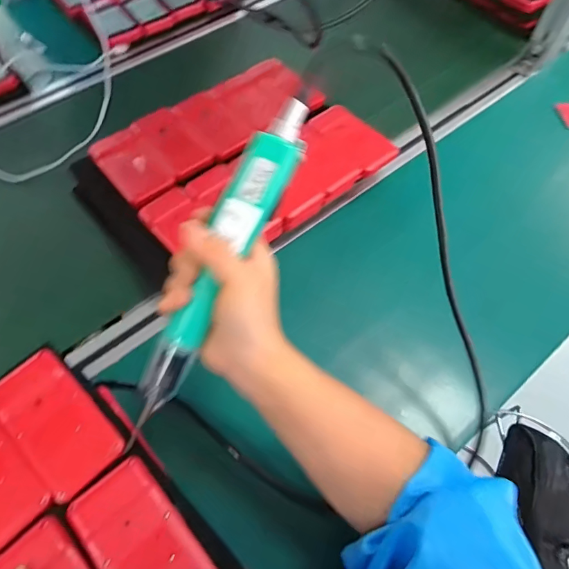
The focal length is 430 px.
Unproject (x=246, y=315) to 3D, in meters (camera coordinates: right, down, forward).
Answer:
(-0.025, 0.020, 0.285)

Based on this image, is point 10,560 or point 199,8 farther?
point 199,8

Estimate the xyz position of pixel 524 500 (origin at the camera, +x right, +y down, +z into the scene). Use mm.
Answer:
(346, 311, 621)

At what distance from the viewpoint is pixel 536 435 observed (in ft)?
2.256

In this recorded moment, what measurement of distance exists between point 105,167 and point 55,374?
283 millimetres

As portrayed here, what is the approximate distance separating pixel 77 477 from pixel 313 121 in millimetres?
481

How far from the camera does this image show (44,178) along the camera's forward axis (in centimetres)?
60.8

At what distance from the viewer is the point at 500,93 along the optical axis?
70.7 centimetres

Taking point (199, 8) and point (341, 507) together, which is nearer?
point (341, 507)

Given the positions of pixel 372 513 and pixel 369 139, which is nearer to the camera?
pixel 372 513

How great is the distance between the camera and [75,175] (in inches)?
23.08

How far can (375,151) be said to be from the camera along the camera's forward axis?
56.5cm

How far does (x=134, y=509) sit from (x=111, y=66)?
0.686 meters

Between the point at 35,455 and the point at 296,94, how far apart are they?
21.70 inches

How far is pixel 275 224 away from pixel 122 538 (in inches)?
13.38

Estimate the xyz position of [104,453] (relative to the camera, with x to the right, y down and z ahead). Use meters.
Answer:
(-0.146, 0.137, 0.349)

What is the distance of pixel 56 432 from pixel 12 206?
386 mm

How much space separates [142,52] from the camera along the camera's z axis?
74.1 cm

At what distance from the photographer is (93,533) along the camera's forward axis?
320 millimetres

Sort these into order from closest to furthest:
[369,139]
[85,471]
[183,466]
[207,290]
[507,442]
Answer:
[207,290], [85,471], [183,466], [369,139], [507,442]

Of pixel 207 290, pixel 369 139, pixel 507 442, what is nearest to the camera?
pixel 207 290

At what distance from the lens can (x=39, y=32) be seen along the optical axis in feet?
2.951

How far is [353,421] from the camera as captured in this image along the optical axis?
0.961 ft
